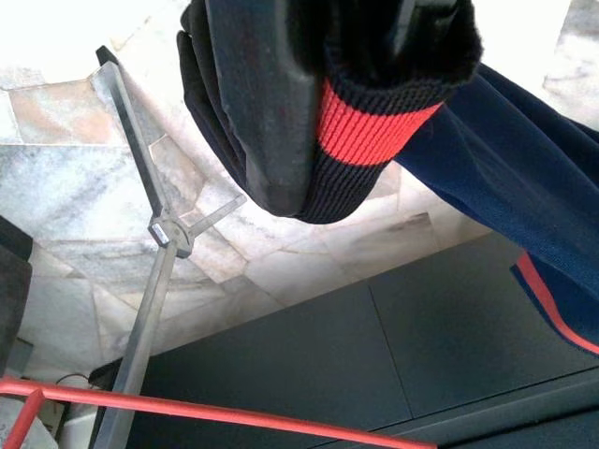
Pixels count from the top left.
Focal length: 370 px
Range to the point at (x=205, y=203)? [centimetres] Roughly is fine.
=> The point at (x=205, y=203) sits about 93 centimetres away.
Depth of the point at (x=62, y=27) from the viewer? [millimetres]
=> It's 653 millimetres away.
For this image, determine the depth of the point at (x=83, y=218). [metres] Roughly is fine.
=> I'd say 0.92 metres.
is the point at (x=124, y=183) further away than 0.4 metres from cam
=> yes
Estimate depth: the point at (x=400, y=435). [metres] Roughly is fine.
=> Looks like 0.63 metres.
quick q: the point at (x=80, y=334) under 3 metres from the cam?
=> yes
